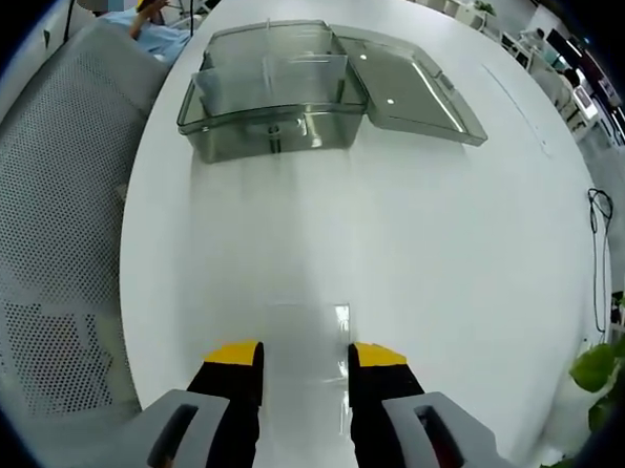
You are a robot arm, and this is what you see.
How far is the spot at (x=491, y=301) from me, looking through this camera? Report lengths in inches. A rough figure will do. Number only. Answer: 5
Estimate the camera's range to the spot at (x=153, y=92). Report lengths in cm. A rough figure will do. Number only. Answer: 19
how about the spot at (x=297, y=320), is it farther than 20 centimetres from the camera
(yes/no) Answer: no
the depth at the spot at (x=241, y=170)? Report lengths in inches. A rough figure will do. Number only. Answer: 6
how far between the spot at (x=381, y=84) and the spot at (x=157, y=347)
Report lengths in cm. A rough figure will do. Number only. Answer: 26
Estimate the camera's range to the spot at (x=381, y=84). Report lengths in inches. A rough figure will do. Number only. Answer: 6
